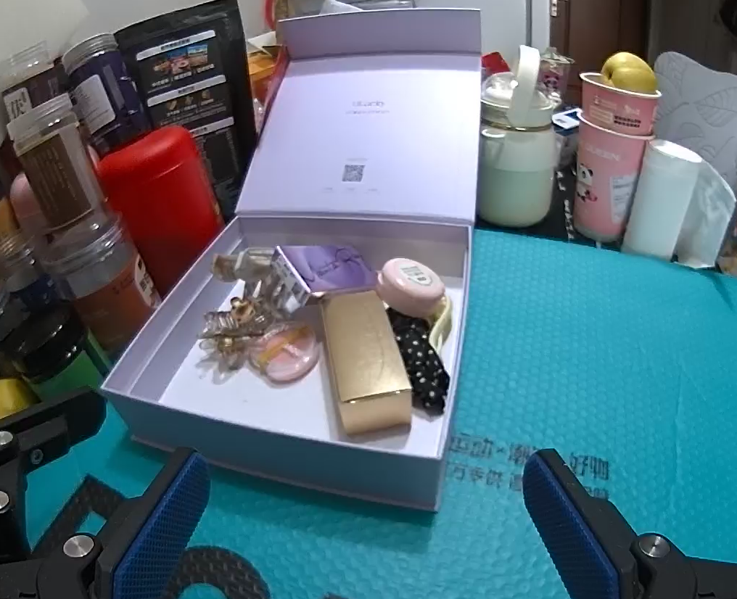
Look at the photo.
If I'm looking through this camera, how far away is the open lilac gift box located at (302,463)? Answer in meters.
about 0.235 metres
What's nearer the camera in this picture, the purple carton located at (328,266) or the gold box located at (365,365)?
the gold box
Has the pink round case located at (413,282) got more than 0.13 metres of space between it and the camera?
yes
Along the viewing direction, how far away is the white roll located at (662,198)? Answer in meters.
about 0.367 metres
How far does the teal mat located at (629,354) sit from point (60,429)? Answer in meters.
about 0.363 metres
